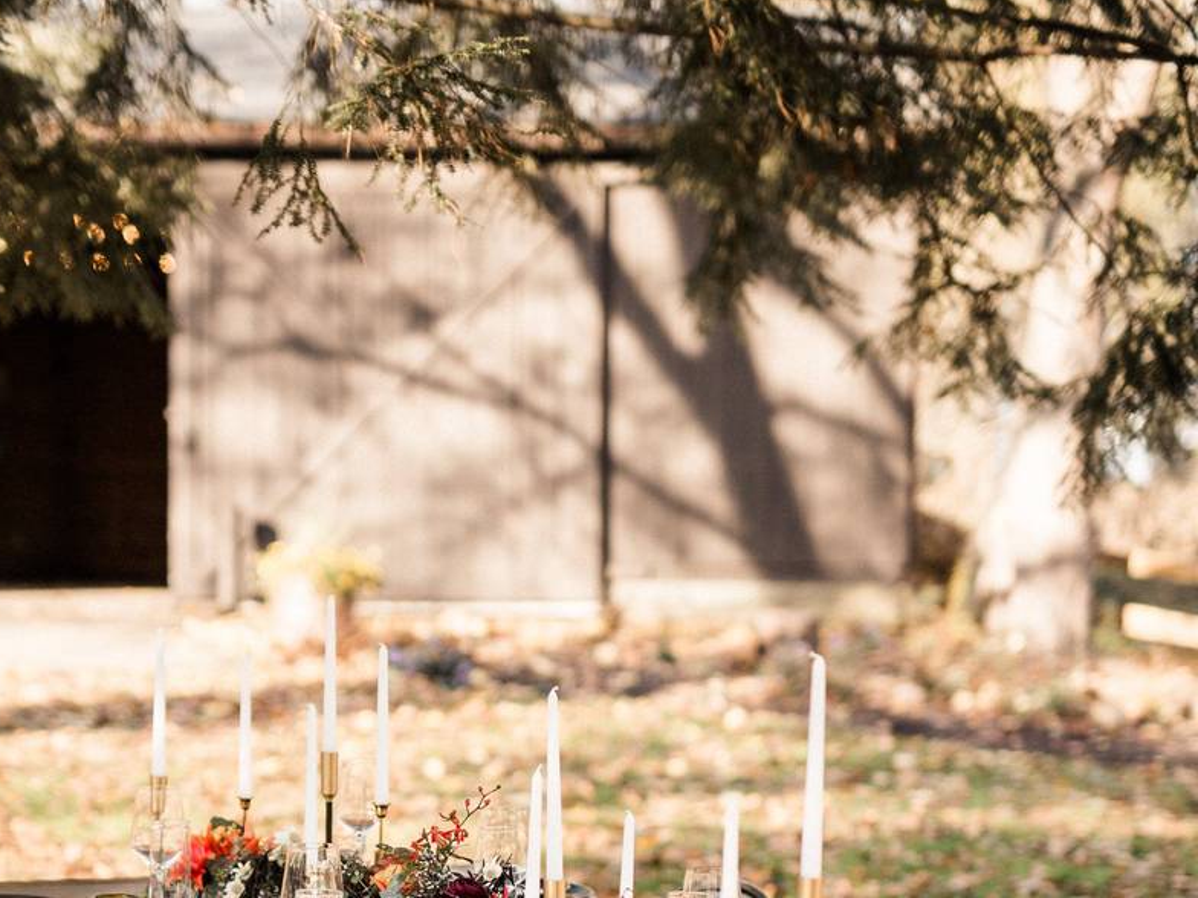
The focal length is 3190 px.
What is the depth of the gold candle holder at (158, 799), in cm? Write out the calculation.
Edges: (159, 773), (157, 820)
Real size ≈ 8.5 cm
Size in the image = √((159 − 157)² + (820 − 773)²) = 47 px
Depth = focal length × real size / size in the image = 3190 × 8.5 / 47 = 576.9 cm
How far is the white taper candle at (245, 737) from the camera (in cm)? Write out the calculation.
Edges: (244, 655), (244, 801)
Real size ≈ 26.2 cm
Size in the image = 801 − 655 = 146 px
Depth = focal length × real size / size in the image = 3190 × 26.2 / 146 = 572.5 cm
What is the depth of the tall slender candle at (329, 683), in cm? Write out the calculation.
Edges: (330, 595), (329, 752)
Real size ≈ 26.8 cm
Size in the image = √((330 − 329)² + (752 − 595)²) = 157 px
Depth = focal length × real size / size in the image = 3190 × 26.8 / 157 = 544.5 cm
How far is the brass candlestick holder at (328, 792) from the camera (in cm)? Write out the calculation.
Edges: (329, 750), (329, 844)
Real size ≈ 17.7 cm
Size in the image = 844 − 750 = 94 px
Depth = focal length × real size / size in the image = 3190 × 17.7 / 94 = 600.7 cm
